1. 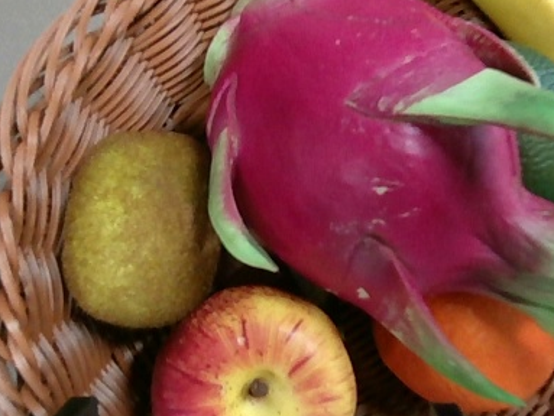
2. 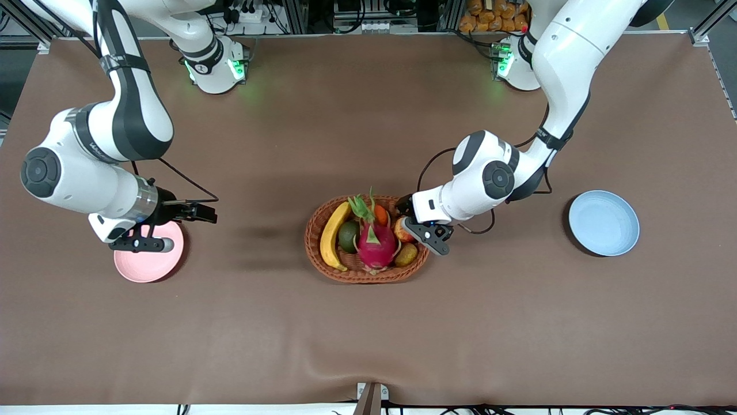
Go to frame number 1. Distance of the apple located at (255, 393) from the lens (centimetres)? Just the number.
17.0

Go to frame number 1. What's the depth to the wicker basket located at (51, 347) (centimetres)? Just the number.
17.3

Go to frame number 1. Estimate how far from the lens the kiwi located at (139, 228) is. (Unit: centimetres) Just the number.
17.4

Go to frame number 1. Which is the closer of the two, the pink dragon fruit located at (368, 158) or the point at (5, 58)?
pink dragon fruit located at (368, 158)

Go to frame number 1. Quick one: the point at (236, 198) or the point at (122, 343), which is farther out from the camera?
point at (122, 343)

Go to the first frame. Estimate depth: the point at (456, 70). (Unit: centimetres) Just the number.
16.3

